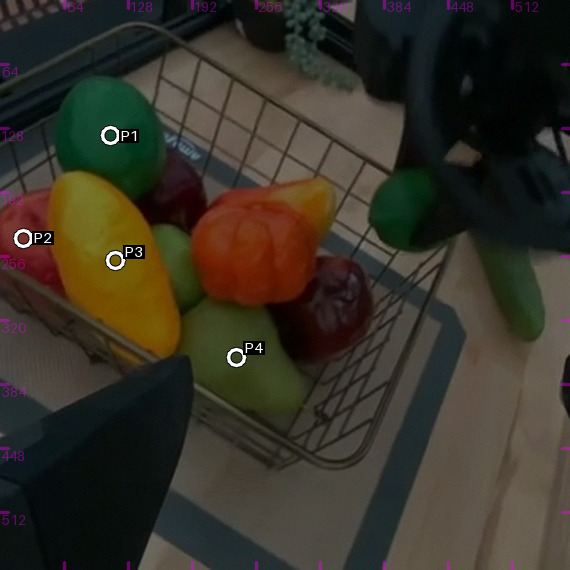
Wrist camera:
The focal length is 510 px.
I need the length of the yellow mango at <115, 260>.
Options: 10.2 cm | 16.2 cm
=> 10.2 cm
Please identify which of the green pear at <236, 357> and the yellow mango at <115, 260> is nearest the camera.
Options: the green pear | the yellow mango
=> the yellow mango
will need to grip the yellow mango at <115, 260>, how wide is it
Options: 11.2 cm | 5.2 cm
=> 5.2 cm
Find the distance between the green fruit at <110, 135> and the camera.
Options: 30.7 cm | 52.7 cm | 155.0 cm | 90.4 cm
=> 30.7 cm
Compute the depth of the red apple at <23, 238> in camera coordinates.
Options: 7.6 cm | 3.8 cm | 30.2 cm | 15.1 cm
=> 30.2 cm
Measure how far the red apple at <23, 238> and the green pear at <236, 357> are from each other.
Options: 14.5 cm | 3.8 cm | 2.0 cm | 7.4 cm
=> 14.5 cm
